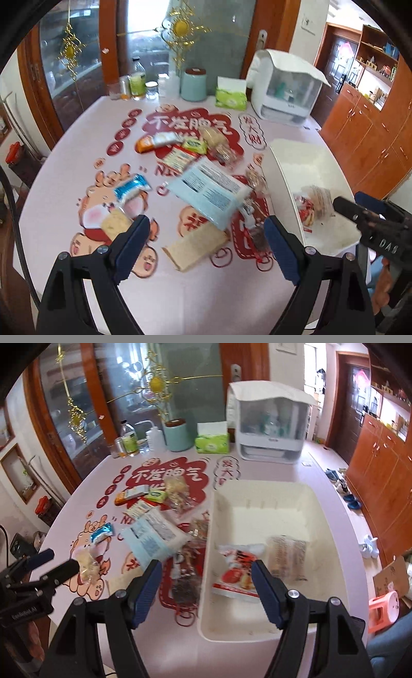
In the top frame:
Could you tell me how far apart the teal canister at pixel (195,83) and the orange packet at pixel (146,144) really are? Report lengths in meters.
~0.341 m
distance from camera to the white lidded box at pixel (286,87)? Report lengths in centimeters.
Looks like 48.3 cm.
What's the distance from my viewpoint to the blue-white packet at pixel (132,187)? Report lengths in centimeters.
Maybe 32.1 cm.
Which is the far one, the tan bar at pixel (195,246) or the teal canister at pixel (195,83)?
The teal canister is further away.
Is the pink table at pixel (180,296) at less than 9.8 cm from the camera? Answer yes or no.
No.
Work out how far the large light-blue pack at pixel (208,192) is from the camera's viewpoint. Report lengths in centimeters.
Depth: 32.5 cm.
